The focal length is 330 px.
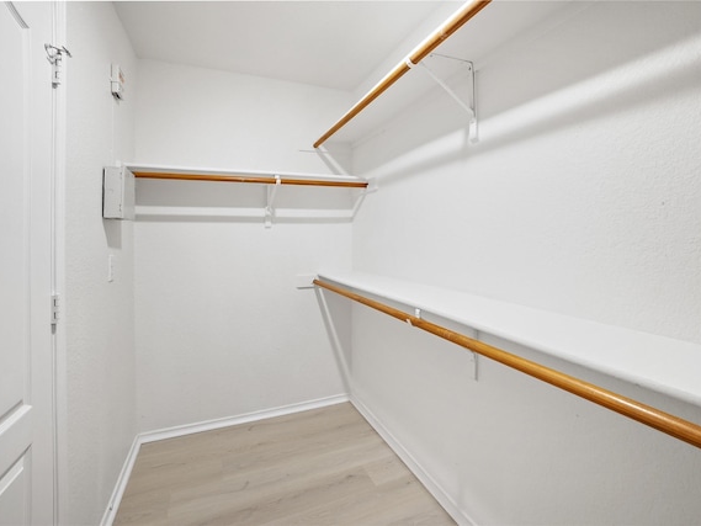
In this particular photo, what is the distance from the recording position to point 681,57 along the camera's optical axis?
29.8 inches

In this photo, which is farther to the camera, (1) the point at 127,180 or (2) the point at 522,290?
(1) the point at 127,180

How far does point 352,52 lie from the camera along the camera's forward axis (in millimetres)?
1965

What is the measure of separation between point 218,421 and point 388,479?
122cm

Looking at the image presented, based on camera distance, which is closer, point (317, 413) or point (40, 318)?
point (40, 318)

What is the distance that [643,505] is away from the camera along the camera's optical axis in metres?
0.81

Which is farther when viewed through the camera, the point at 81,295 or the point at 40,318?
the point at 81,295

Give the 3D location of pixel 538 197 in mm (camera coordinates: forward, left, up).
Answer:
(1106, -640, 221)

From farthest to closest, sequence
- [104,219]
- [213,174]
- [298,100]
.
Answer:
[298,100] > [213,174] > [104,219]

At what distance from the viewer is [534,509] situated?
1.12 m

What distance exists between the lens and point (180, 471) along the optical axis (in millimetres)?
1845

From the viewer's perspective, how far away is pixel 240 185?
226 cm

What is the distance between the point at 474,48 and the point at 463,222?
0.66m

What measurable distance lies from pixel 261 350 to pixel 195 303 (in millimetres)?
552

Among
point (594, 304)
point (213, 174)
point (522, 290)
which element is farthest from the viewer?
point (213, 174)

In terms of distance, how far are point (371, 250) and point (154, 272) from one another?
140 cm

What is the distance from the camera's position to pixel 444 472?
155 centimetres

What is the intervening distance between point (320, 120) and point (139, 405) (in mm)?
2290

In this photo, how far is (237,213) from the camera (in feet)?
7.47

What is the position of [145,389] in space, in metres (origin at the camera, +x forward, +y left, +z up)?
(2.13, 1.30, -0.81)

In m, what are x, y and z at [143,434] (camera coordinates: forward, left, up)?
(2.13, 1.31, -1.08)

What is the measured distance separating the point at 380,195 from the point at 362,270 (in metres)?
0.57

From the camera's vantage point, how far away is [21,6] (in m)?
0.88
